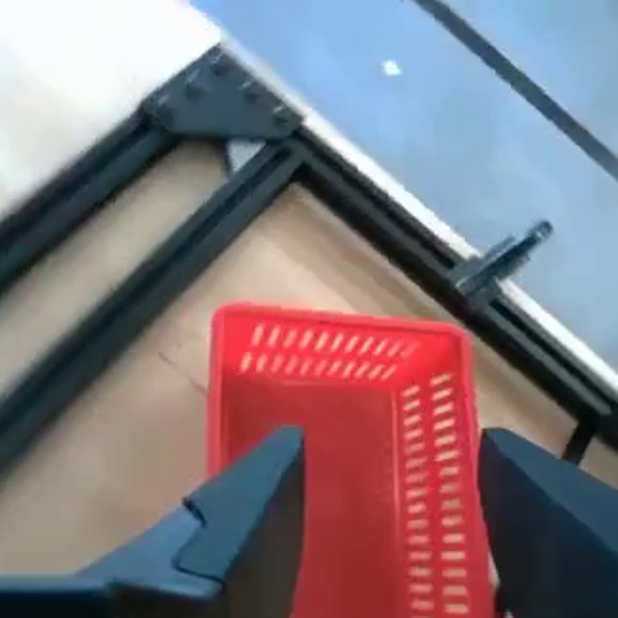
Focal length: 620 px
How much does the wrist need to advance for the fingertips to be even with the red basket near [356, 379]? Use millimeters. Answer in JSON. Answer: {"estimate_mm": 195}
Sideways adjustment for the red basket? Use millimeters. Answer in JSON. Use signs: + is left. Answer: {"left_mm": 6}
